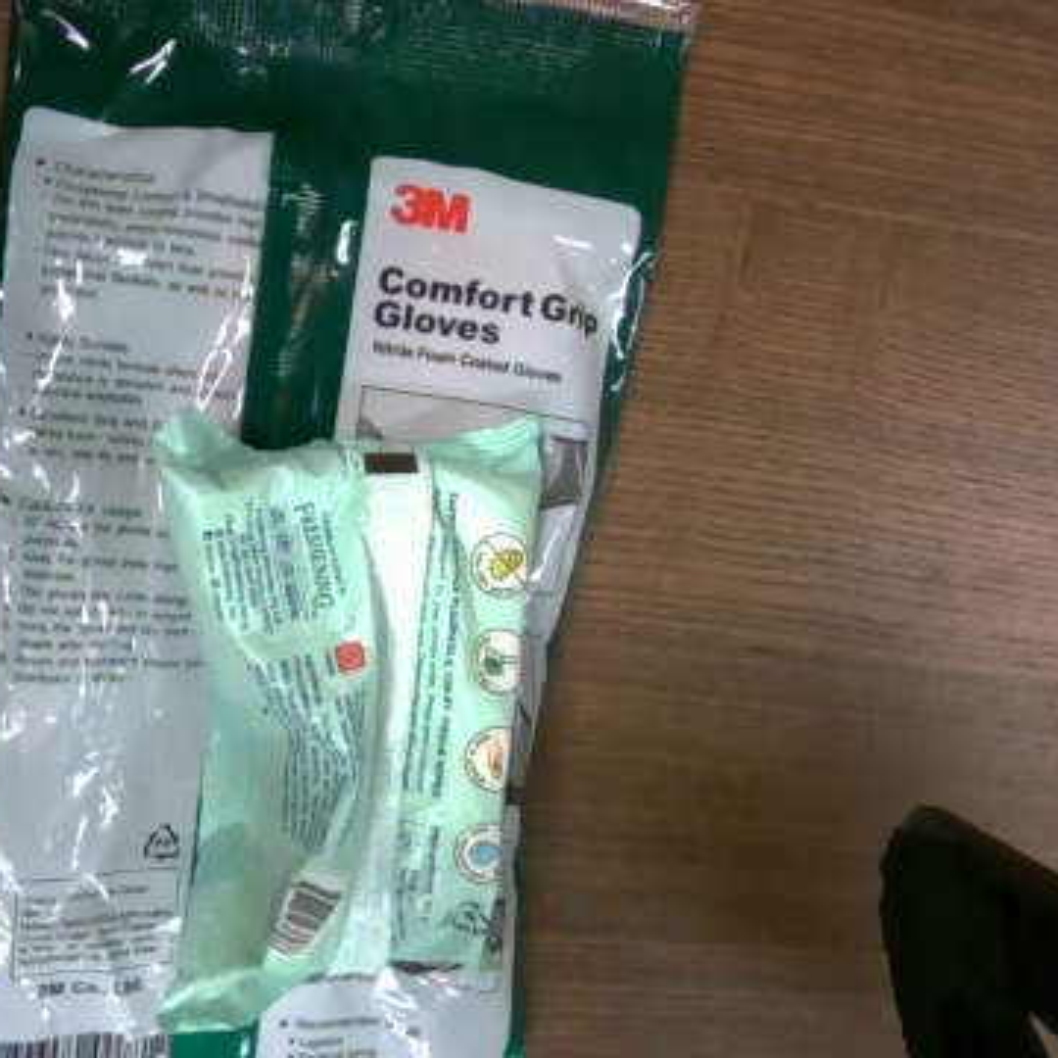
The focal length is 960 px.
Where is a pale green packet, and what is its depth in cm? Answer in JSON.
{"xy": [357, 539], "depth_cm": 18.0}
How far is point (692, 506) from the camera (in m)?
0.23
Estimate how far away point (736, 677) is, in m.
0.24
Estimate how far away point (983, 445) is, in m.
0.24
